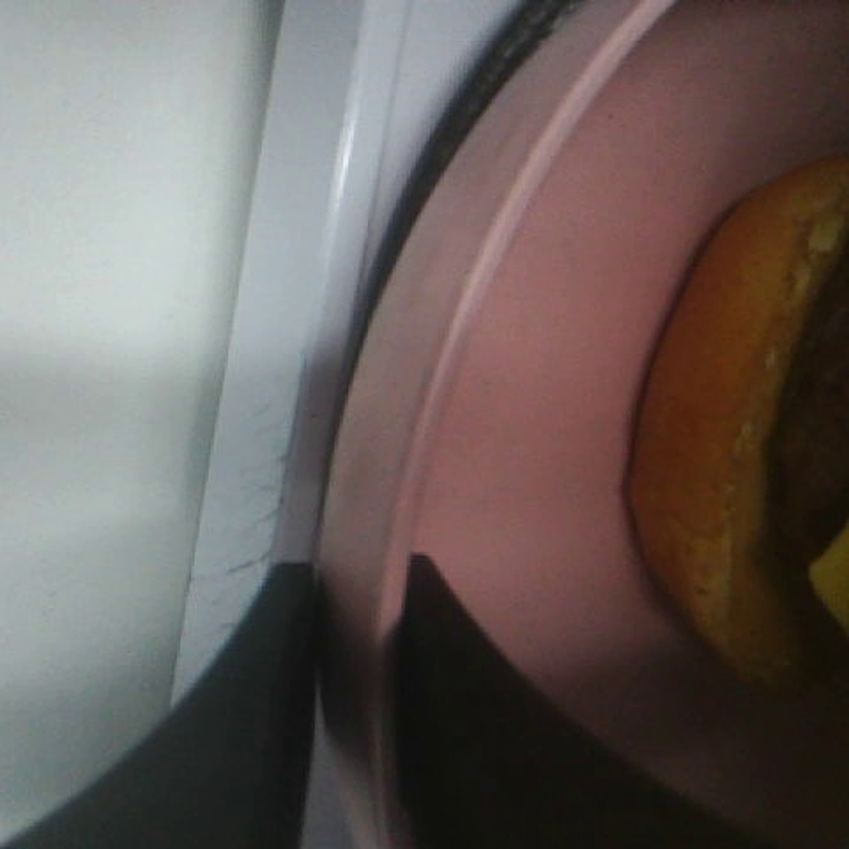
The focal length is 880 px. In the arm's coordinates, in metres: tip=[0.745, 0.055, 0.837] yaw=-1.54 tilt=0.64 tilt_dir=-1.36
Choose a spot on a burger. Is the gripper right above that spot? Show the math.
Burger: pixel (740, 425)
Where the gripper would land: (135, 485)
Error right in the picture ≈ 0.087 m
Error up in the picture ≈ 0.014 m
Picture right, in the arm's axes = (cos(yaw), sin(yaw)) = (cos(-1.54), sin(-1.54)) = (0.031, -1.000)
Picture up, in the arm's axes = (-sin(yaw), cos(yaw)) = (1.000, 0.031)
Move = error right × picture right + error up × picture up = 0.087 × (0.031, -1.000) + 0.014 × (1.000, 0.031) = (0.017, -0.087) m
Goal = tip + move = (0.745, 0.055) + (0.017, -0.087) = (0.762, -0.032) m
Distance to move = √(0.017² + (-0.087)²) = 0.089 m
Lined up (within 0.02 m)? 0.089 ≥ 0.02, so no
